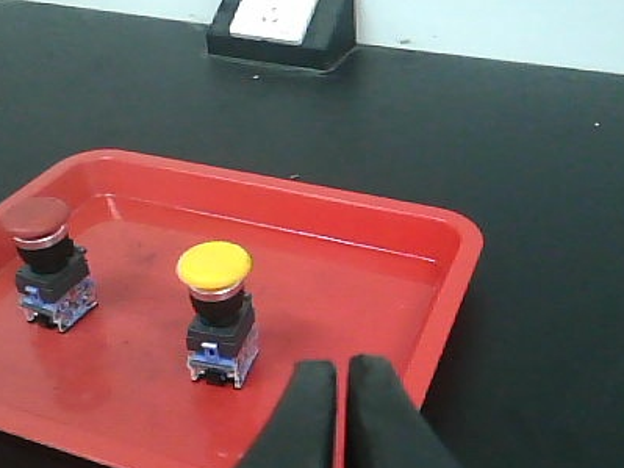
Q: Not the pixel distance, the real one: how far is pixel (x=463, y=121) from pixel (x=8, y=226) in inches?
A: 16.7
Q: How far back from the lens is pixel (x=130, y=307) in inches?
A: 19.8
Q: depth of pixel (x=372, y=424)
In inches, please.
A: 3.7
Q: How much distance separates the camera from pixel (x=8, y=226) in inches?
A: 17.6
